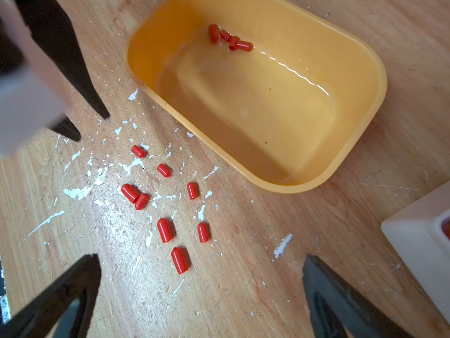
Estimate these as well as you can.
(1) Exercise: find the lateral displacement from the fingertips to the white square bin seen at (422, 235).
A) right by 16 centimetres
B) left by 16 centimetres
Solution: A
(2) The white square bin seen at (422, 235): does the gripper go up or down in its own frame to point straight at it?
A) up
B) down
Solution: B
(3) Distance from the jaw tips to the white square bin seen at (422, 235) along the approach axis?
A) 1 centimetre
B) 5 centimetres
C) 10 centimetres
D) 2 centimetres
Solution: B
